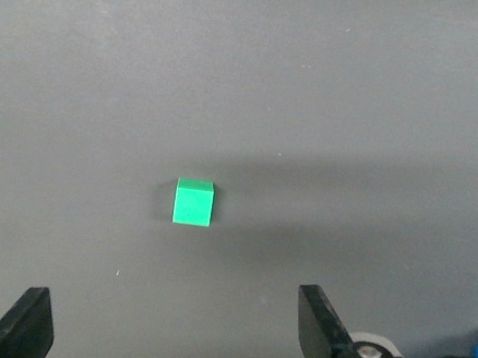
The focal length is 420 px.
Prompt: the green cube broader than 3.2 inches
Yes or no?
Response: no

